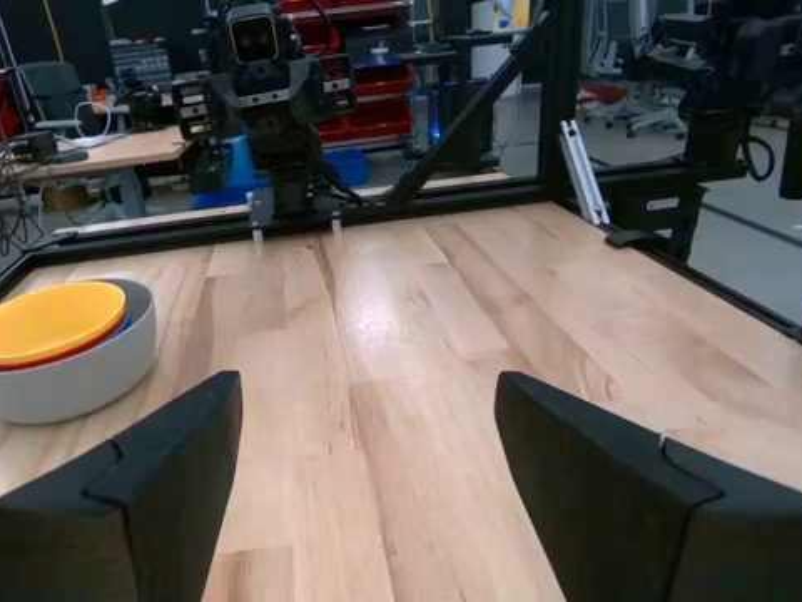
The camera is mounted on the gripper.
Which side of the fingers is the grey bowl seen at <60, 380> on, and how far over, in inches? 7.9 inches to the left
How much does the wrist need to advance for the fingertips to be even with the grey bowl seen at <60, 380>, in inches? 9.8 inches
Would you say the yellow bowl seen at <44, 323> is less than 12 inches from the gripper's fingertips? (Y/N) N
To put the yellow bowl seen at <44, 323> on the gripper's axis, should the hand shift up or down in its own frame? down
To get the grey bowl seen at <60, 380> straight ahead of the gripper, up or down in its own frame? down
